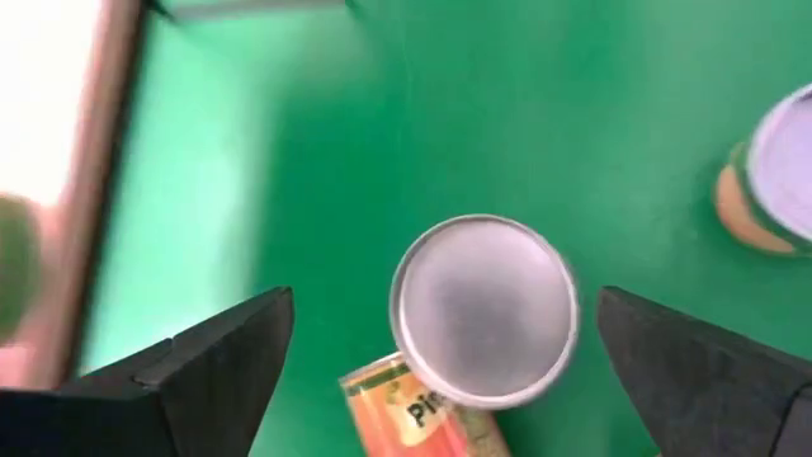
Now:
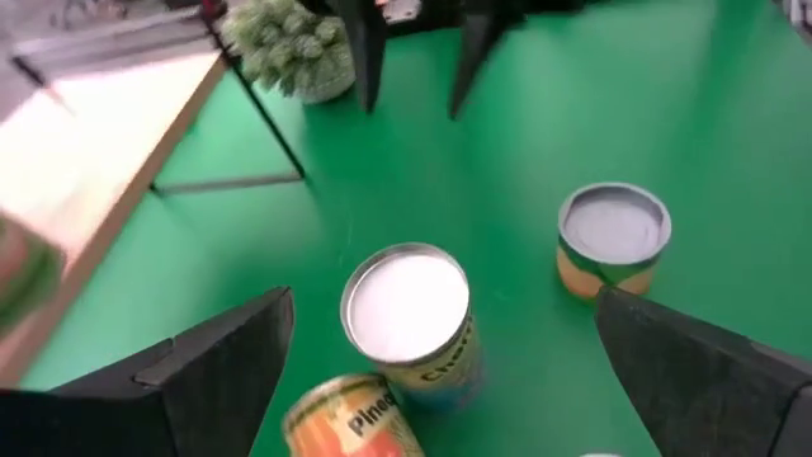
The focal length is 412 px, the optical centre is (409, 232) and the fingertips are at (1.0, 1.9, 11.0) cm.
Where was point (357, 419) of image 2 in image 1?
[417, 407]
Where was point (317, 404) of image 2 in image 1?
[378, 378]
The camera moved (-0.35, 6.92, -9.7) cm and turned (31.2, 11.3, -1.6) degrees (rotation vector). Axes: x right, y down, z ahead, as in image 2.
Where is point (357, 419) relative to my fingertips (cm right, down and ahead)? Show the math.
Match in image 1: (417, 407)
Lens distortion: small
Corrected for the turn = (417, 407) rotated by (-31.2, -11.3, 1.6) degrees = (300, 814)
Parallax in y = 814 - 419 = 395 px
Pixels from centre = 814 - 232 = 582 px
Depth = (focal length × move down - pixels from centre × move ahead) / parallax = (412 × 6.92 - 582 × (-9.7)) / 395 = (2851.04 - (-5645.4)) / 395 = 8496.44 / 395 = 21.5 cm
Right of the camera = (x - centre x) × depth / focal length = (357 - 409) × 21.5 / 412 = -2.7 cm
Down from the camera = (y - centre y) × depth / focal length = (419 - 232) × 21.5 / 412 = 9.8 cm
Offset = (right, down, depth) - fingertips = (-2.7, 9.8, 21.5) - (1.0, 1.9, 11.0) = (-3.7, 7.9, 10.5) cm
Would closing now pinch that exact spot? no
